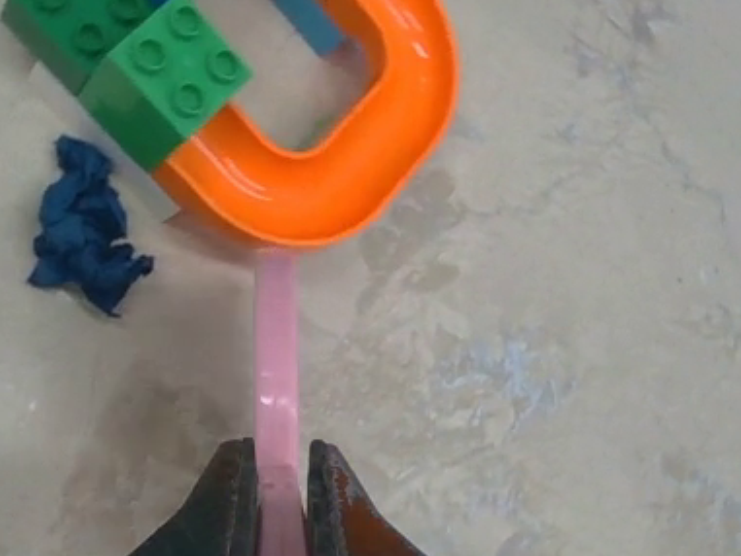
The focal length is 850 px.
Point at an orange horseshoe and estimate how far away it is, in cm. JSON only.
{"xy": [376, 100], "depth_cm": 29.5}
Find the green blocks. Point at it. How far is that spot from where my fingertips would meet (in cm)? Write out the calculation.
Where the fingertips would meet: pixel (281, 507), depth ≈ 14.8 cm
Green blocks: pixel (135, 43), depth ≈ 23.0 cm
Forward = object depth − fingertip depth = 23.0 − 14.8 = 8.2 cm
Right of the fingertips ≈ -4.1 cm
Down from the fingertips ≈ -11.2 cm
Straight-line distance = √(forward² + right² + down²) = √(8.2² + (-4.1)² + (-11.2)²) = 14.5 cm
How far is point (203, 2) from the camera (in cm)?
30.7
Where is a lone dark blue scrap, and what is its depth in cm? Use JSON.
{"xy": [82, 234], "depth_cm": 25.8}
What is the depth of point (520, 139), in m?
0.375
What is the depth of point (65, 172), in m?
0.271
